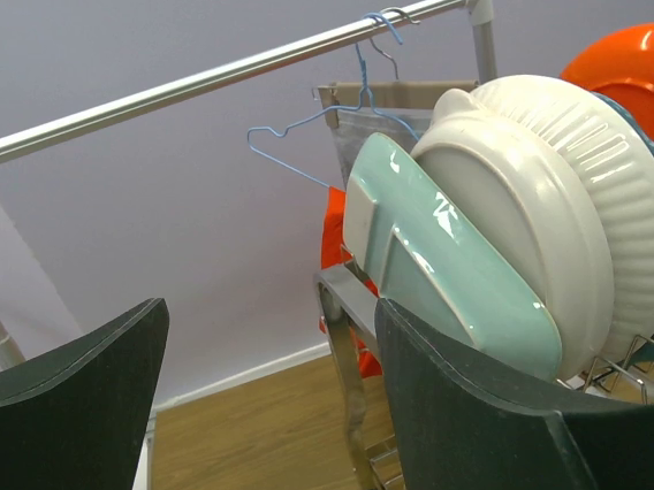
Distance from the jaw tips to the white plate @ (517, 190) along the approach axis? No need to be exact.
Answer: 9 centimetres
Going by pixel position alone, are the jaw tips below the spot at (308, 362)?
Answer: No
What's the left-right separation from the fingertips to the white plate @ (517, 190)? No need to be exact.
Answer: Right 12 centimetres
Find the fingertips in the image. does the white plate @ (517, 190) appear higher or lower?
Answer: Higher
